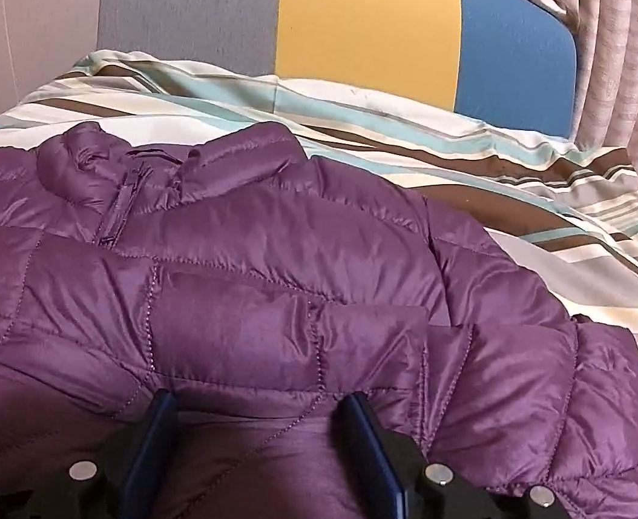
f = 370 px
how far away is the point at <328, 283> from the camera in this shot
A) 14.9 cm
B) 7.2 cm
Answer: A)
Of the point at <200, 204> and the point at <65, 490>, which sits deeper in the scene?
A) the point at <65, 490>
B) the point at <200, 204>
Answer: B)
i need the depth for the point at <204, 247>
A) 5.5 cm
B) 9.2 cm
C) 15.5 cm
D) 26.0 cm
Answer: C)
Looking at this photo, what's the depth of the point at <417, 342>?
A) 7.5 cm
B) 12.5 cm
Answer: B)
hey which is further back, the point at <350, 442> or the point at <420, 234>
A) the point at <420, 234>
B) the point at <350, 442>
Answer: A)
